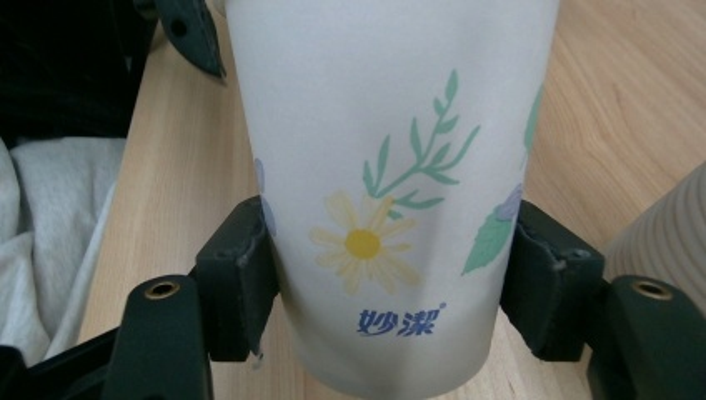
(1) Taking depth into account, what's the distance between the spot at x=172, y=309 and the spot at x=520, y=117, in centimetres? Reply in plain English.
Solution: The spot at x=172, y=309 and the spot at x=520, y=117 are 6.7 cm apart.
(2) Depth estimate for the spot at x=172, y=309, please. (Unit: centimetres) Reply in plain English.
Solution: From where the picture was taken, the spot at x=172, y=309 is about 6.1 cm away.
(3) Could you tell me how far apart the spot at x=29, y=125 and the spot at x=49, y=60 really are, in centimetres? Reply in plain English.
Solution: As the crow flies, the spot at x=29, y=125 to the spot at x=49, y=60 is 5.1 cm.
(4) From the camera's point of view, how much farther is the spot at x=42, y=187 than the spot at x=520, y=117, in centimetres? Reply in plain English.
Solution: With the spot at x=520, y=117 set to zero depth, the spot at x=42, y=187 sits at 17.5 cm.
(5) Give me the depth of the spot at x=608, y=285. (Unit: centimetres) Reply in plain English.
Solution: The camera sees the spot at x=608, y=285 at a depth of 6.5 cm.
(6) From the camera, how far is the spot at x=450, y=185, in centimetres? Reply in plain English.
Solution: Along the camera's viewing axis, the spot at x=450, y=185 is 6.0 cm out.
